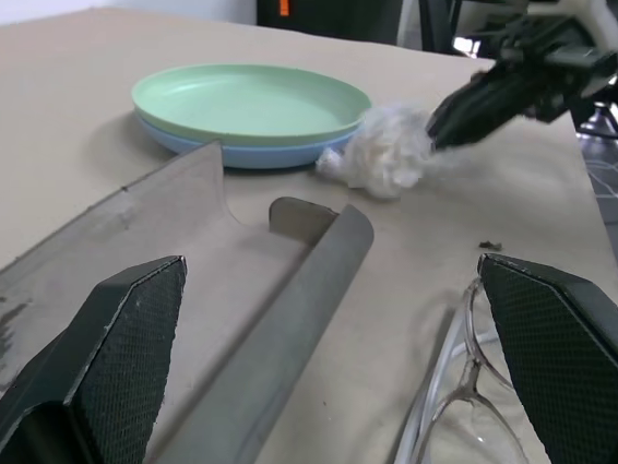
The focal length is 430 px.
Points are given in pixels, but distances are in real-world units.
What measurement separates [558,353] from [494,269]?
0.079ft

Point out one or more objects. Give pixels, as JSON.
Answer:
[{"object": "light blue plate", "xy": [233, 154]}]

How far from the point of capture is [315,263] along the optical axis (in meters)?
0.181

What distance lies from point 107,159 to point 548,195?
0.318 meters

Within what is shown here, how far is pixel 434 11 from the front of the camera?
3.738 feet

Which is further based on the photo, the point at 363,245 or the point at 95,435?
the point at 363,245

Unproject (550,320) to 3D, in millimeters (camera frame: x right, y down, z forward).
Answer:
(42, 15, 75)

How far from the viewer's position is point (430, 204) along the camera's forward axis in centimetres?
28.5

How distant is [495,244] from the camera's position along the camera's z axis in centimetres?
25.5

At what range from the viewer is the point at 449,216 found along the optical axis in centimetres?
27.5

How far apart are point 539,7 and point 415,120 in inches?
3.66

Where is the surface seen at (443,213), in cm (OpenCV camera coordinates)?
(8.5, -1.2, 27.8)

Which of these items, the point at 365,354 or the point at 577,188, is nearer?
the point at 365,354

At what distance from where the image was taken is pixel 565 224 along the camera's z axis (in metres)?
0.278

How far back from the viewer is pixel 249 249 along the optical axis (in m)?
0.231

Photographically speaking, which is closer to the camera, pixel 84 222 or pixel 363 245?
pixel 84 222

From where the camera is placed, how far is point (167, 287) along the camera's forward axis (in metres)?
0.090
